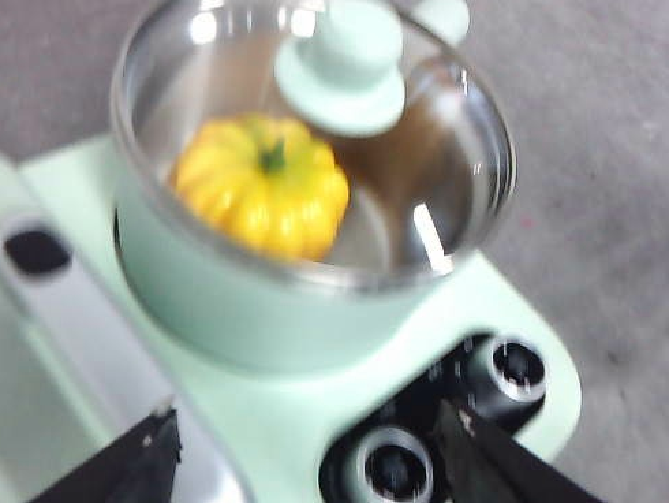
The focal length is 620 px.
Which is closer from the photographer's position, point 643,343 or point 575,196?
point 643,343

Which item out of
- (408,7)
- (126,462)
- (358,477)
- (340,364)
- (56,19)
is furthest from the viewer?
(408,7)

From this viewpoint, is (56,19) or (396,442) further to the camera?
(56,19)

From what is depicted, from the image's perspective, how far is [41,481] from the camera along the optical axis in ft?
0.634

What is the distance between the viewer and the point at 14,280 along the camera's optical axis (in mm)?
191

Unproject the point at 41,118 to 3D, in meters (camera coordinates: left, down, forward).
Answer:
(0.178, -0.081, 0.376)

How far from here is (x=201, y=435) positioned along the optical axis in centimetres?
17.9

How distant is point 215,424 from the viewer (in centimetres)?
25.3

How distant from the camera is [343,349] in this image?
0.838 ft

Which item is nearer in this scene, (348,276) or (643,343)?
(348,276)

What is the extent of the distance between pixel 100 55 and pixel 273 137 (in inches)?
8.12

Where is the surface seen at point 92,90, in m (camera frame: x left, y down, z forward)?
(0.156, -0.103, 0.400)

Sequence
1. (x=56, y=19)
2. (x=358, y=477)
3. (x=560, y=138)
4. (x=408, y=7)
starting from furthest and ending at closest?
(x=408, y=7)
(x=560, y=138)
(x=56, y=19)
(x=358, y=477)

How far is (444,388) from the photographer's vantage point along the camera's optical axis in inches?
11.55

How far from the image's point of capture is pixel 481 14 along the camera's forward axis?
1.896ft

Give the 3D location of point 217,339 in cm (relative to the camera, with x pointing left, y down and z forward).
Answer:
(4.7, 3.6, 24.8)

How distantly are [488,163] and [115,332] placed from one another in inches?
6.55

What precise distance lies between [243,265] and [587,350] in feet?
0.954

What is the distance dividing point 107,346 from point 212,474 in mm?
50

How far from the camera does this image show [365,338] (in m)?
0.254

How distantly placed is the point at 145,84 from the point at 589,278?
332mm

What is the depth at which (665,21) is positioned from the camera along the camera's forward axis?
670 mm

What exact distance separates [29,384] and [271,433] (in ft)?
0.321
